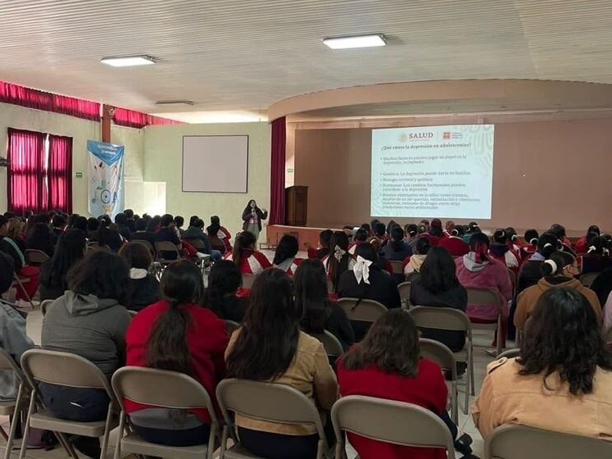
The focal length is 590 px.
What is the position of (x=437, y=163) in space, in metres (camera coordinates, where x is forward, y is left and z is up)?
(13.86, -3.08, 1.55)

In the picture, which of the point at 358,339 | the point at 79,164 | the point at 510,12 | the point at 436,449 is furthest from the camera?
the point at 79,164

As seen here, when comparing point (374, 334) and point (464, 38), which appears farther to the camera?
point (464, 38)

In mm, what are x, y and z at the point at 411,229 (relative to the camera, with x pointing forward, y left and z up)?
(8242, -1477, 6)

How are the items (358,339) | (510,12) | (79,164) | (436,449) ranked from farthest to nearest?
(79,164), (510,12), (358,339), (436,449)

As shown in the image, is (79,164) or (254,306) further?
(79,164)

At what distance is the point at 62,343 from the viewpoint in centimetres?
256

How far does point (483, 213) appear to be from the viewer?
1380 cm

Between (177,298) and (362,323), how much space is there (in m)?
1.64

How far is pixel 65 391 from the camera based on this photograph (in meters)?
2.50

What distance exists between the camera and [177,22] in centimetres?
723

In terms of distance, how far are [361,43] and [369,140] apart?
25.5 feet

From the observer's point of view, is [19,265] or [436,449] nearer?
[436,449]

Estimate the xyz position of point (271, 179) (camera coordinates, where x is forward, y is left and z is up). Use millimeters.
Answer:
(14707, 859, 1237)

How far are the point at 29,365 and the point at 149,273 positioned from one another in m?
1.50

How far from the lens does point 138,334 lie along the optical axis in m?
2.42

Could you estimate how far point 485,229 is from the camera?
46.7 feet

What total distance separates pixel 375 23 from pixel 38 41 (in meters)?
4.74

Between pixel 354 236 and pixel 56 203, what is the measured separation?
8590mm

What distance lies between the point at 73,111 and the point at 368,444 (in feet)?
44.6

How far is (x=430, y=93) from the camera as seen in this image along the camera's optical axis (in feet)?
35.6

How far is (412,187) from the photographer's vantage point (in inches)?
556

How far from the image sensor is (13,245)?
558cm
